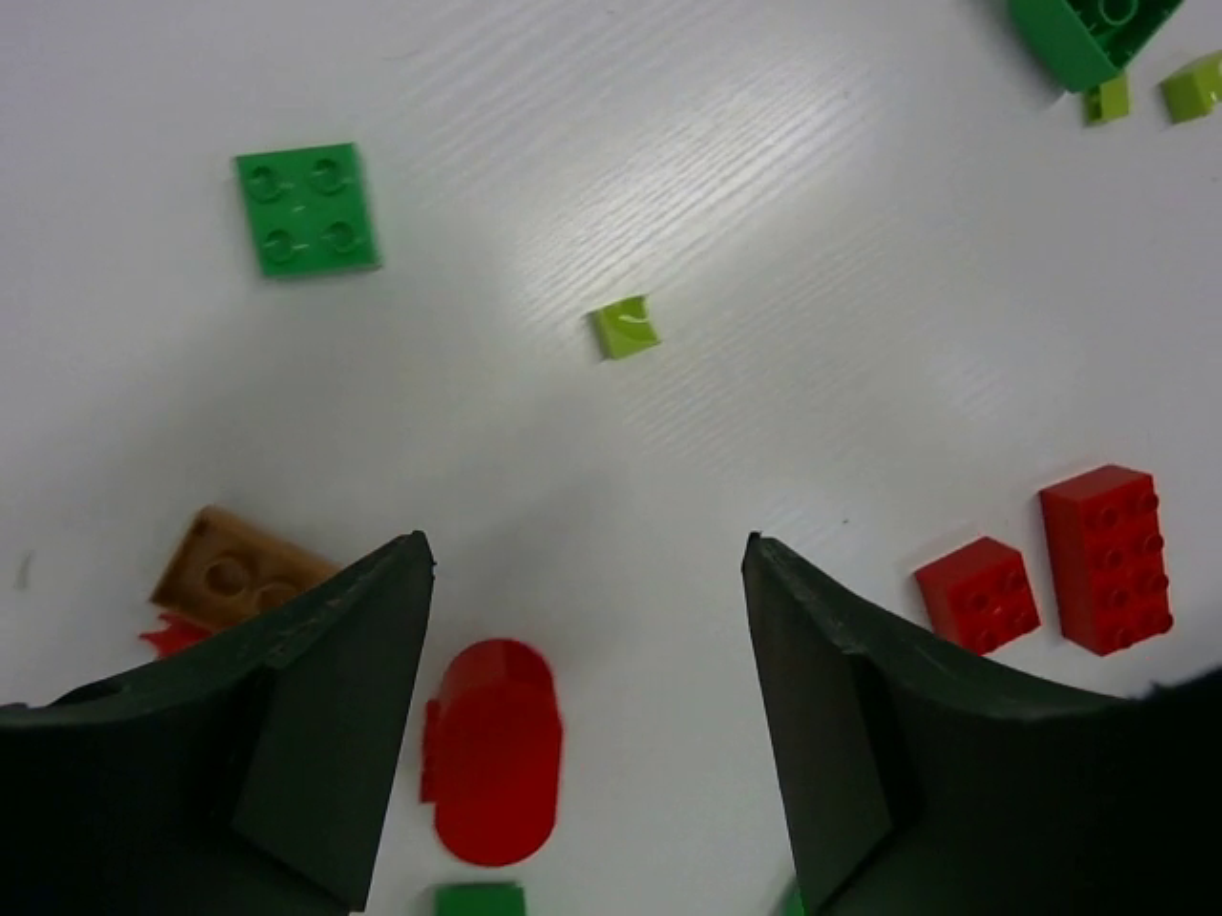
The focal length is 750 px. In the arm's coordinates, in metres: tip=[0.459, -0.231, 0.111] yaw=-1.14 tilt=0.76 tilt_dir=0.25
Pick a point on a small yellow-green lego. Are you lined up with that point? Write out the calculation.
Small yellow-green lego: pixel (625, 333)
Where the gripper would land, going straight down: (548, 479)
Gap right in the picture ≈ 0.023 m
Gap up in the picture ≈ 0.046 m
Picture right, in the arm's axes = (cos(yaw), sin(yaw)) = (cos(-1.14), sin(-1.14)) = (0.418, -0.909)
Picture up, in the arm's axes = (-sin(yaw), cos(yaw)) = (0.909, 0.418)
Move = gap right * picture right + gap up * picture up = 0.023 * (0.418, -0.909) + 0.046 * (0.909, 0.418) = (0.051, -0.002) m
Target = tip + move = (0.459, -0.231) + (0.051, -0.002) = (0.510, -0.233) m
Length of the move = sqrt(0.051^2 + (-0.002)^2) = 0.051 m
Lined up (within 0.02 m)? 0.051 >= 0.02, so no
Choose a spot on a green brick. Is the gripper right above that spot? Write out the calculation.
Green brick: pixel (308, 214)
Where the gripper would land, going straight down: (548, 479)
Gap right in the picture ≈ -0.064 m
Gap up in the picture ≈ 0.077 m
Picture right, in the arm's axes = (cos(yaw), sin(yaw)) = (cos(-1.14), sin(-1.14)) = (0.418, -0.909)
Picture up, in the arm's axes = (-sin(yaw), cos(yaw)) = (0.909, 0.418)
Move = gap right * picture right + gap up * picture up = -0.064 * (0.418, -0.909) + 0.077 * (0.909, 0.418) = (0.043, 0.090) m
Target = tip + move = (0.459, -0.231) + (0.043, 0.090) = (0.502, -0.141) m
Length of the move = sqrt(0.043^2 + 0.090^2) = 0.100 m
Lined up (within 0.02 m)? 0.100 >= 0.02, so no
